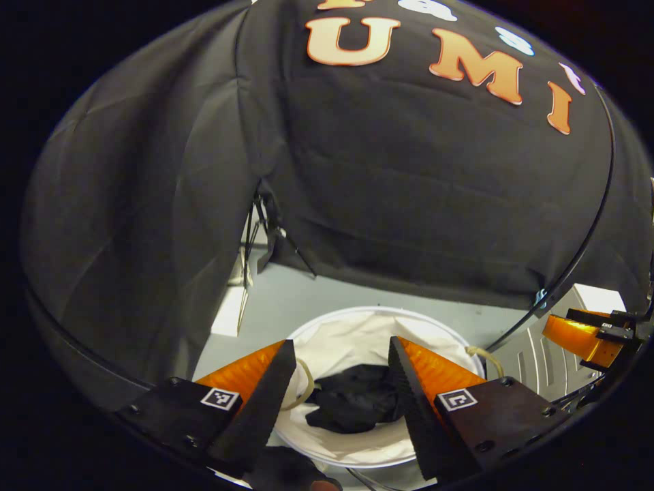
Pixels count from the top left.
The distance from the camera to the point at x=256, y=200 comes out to 86.5 centimeters.
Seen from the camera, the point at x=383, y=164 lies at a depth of 73.2 centimeters.
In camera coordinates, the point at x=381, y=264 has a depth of 104.3 centimeters.
